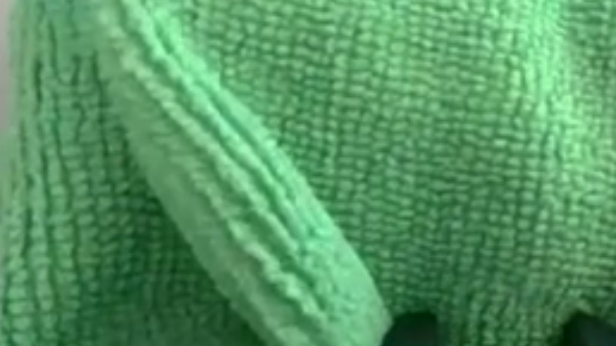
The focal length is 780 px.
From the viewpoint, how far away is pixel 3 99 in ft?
0.399

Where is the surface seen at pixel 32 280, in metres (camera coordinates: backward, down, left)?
(-0.094, 0.012, 0.031)

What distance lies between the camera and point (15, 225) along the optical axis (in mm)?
95

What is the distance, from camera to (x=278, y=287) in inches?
3.37

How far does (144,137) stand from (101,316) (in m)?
0.022

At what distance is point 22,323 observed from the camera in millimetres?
92

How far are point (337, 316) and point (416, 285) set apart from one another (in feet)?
0.067

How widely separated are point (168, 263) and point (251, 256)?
0.015m

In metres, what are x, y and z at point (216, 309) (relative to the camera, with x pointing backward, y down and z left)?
(-0.096, 0.016, 0.011)

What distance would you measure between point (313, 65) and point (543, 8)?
0.031 metres

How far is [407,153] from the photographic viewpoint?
102 millimetres

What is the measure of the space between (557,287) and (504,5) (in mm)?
38

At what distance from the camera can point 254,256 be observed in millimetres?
87

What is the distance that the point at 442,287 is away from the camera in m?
0.102

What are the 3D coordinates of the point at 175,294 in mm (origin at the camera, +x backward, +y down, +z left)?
(-97, 15, 15)

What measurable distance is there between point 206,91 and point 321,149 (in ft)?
0.053

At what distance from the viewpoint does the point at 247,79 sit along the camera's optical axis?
100 mm

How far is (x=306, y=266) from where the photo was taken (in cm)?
8.7
